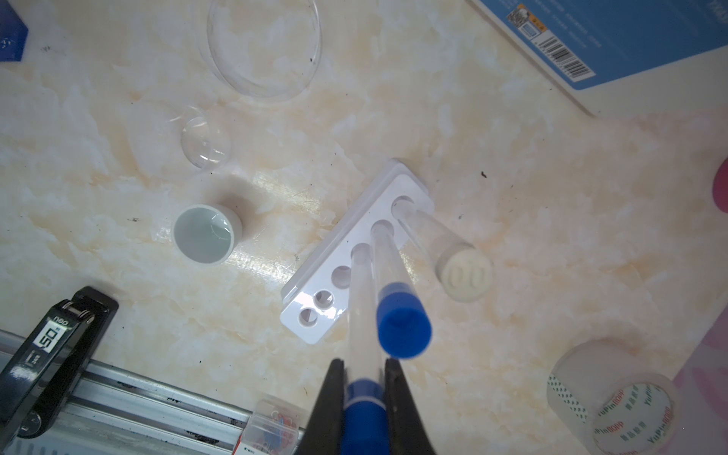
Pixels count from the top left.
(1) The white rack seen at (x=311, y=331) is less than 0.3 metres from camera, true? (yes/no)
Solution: Yes
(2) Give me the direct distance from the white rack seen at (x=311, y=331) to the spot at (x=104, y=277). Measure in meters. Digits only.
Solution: 0.198
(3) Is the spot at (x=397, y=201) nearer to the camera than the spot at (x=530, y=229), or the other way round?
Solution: spot at (x=397, y=201)
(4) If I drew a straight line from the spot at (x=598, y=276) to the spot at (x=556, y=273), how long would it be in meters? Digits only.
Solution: 0.047
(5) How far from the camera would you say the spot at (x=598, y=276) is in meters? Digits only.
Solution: 0.259
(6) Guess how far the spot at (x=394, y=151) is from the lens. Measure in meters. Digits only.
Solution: 0.223
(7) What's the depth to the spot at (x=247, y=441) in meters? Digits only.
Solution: 0.243
